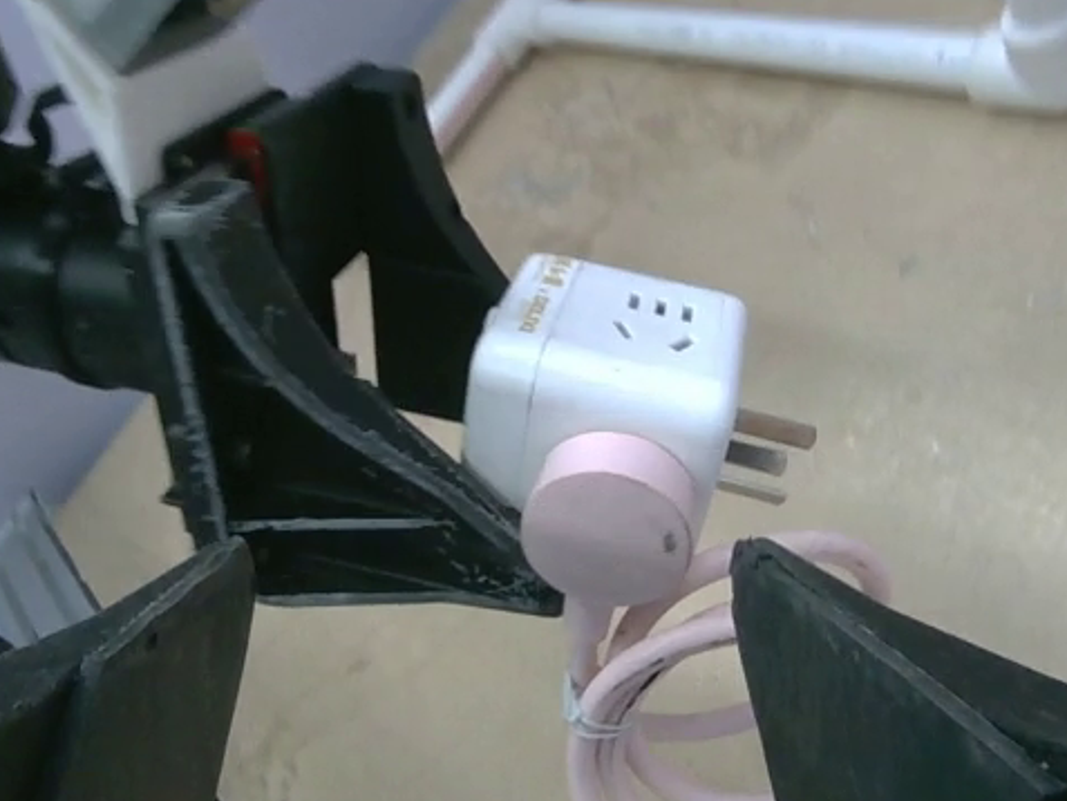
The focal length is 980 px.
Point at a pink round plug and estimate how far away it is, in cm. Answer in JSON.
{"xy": [616, 500], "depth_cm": 19.7}
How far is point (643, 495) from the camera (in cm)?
19.5
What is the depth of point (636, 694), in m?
0.213
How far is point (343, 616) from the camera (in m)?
0.482
